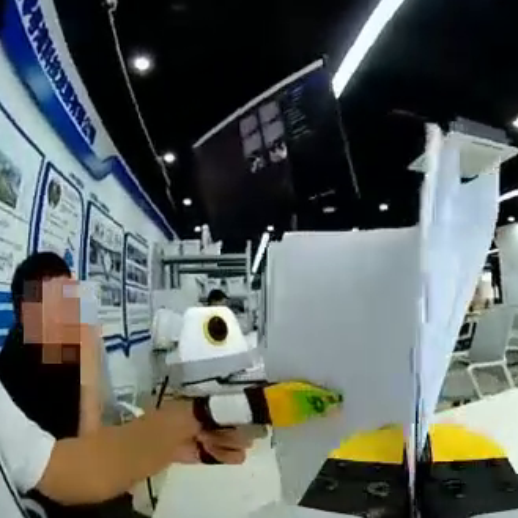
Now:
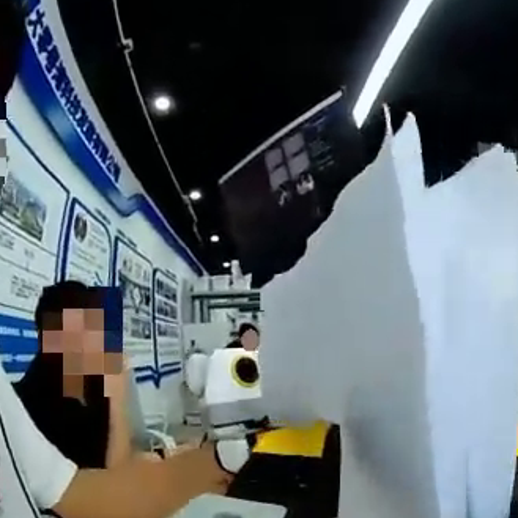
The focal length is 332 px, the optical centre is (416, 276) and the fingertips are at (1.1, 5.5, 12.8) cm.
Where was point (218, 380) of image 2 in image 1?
[190, 338]
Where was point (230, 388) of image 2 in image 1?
[203, 346]
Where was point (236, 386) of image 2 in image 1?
[209, 345]
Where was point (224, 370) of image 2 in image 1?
[196, 328]
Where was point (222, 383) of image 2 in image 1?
[195, 341]
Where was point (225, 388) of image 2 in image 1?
[198, 346]
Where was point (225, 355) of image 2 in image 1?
[198, 312]
